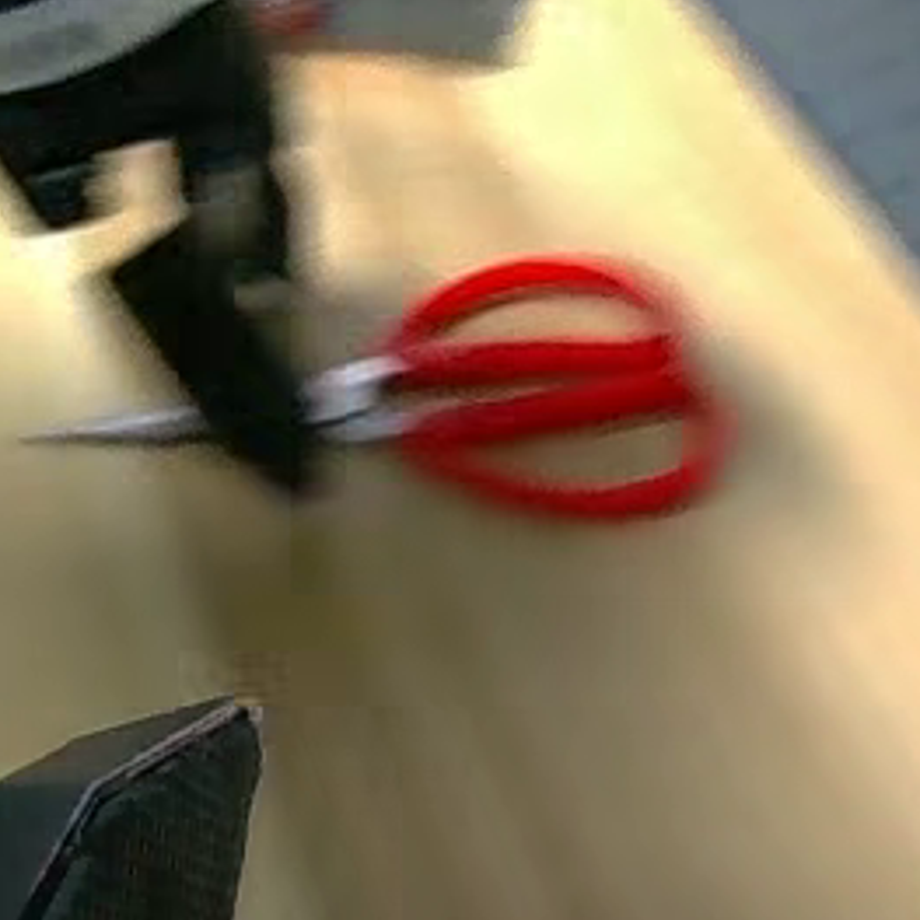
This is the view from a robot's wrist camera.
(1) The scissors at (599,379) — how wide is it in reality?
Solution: I'd say 0.093 meters.
